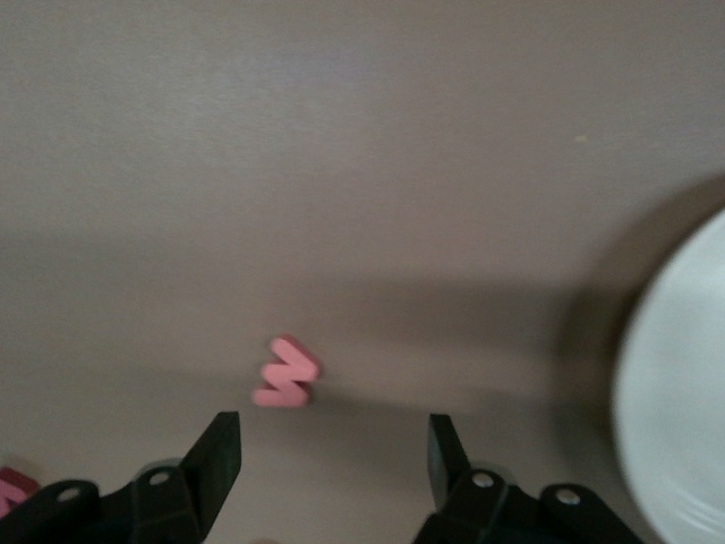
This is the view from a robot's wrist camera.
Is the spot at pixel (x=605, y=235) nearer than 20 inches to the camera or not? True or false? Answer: true
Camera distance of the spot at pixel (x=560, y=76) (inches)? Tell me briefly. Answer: Looks like 7.4 inches.
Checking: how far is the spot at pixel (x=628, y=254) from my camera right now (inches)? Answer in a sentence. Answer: The camera is 7.8 inches from the spot at pixel (x=628, y=254).
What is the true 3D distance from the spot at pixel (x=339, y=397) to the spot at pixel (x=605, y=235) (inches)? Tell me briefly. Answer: Somewhere around 5.7 inches.
